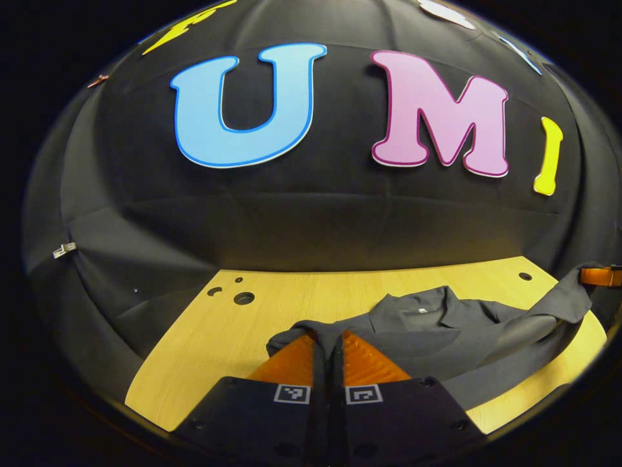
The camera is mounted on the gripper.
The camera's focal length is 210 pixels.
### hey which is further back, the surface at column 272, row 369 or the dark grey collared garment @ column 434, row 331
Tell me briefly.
Looks like the dark grey collared garment @ column 434, row 331.

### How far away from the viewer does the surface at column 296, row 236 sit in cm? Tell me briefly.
Roughly 48.6 centimeters from the viewpoint.

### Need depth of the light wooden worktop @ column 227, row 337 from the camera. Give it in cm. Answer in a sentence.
I'd estimate 34.7 centimeters.

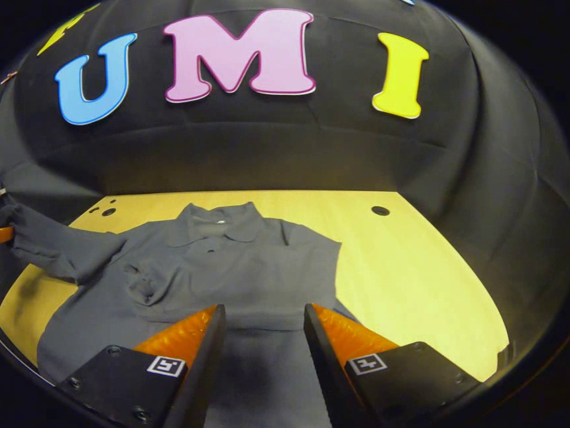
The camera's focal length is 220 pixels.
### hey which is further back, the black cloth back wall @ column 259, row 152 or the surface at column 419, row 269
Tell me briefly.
Looks like the black cloth back wall @ column 259, row 152.

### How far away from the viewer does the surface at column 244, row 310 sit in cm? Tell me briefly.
Roughly 25.0 centimeters from the viewpoint.

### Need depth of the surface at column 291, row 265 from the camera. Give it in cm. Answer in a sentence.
I'd estimate 34.7 centimeters.

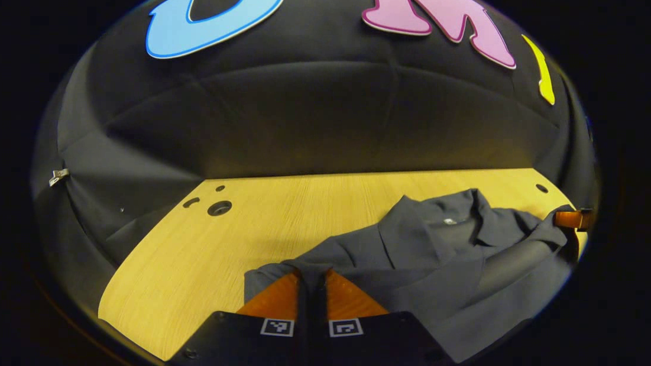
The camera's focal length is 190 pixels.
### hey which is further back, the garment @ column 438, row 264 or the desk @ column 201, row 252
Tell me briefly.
Looks like the desk.

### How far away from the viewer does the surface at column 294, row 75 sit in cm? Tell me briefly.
Roughly 24.9 centimeters from the viewpoint.

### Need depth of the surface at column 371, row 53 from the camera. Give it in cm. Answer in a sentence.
I'd estimate 21.8 centimeters.

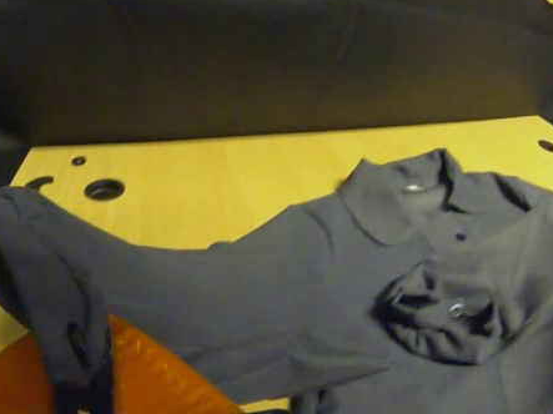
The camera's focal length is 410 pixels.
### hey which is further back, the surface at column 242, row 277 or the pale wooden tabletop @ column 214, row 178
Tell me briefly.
Looks like the pale wooden tabletop @ column 214, row 178.

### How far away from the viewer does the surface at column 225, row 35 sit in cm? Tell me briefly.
Roughly 46.2 centimeters from the viewpoint.

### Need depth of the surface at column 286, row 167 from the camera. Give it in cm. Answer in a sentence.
I'd estimate 57.9 centimeters.

